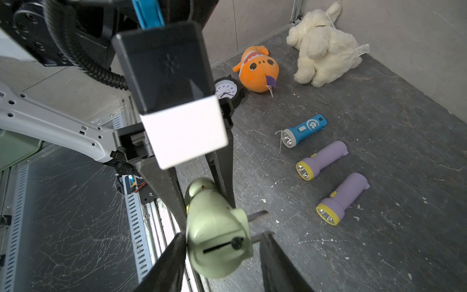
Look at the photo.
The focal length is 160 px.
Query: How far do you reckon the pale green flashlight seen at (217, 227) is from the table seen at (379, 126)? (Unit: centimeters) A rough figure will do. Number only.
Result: 53
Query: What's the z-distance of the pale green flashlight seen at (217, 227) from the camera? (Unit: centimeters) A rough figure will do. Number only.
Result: 10
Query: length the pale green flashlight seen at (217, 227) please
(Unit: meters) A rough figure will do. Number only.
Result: 0.08
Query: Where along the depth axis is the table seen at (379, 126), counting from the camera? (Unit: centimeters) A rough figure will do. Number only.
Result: 42
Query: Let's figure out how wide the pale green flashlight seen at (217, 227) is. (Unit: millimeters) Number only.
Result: 39
